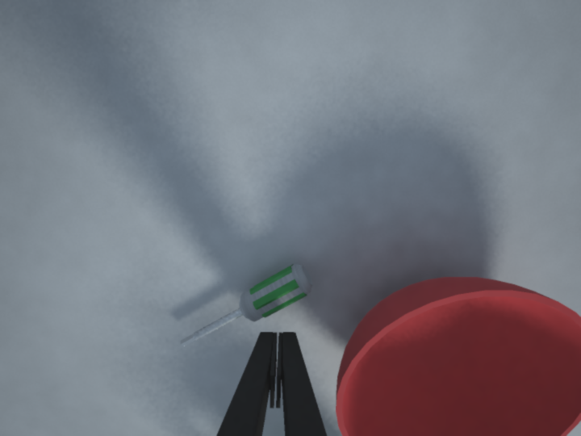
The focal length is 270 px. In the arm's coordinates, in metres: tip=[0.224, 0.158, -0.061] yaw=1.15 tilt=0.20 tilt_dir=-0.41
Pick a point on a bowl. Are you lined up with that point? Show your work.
Bowl: at (461, 363)
Spot straight below the gripper: (278, 323)
Offset right in the image: about 0.118 m
Offset up in the image: about -0.025 m
Image right, in the arm's axes = (cos(yaw), sin(yaw)) = (cos(1.15), sin(1.15)) = (0.408, 0.913)
Image up, in the arm's axes = (-sin(yaw), cos(yaw)) = (-0.913, 0.408)
Move = offset right * image right + offset up * image up = 0.118 * (0.408, 0.913) + (-0.025) * (-0.913, 0.408) = (0.071, 0.098) m
Goal = tip + move = (0.224, 0.158) + (0.071, 0.098) = (0.295, 0.256) m
Length of the move = sqrt(0.071^2 + 0.098^2) = 0.121 m
Lined up (within 0.02 m)? 0.121 >= 0.02, so no
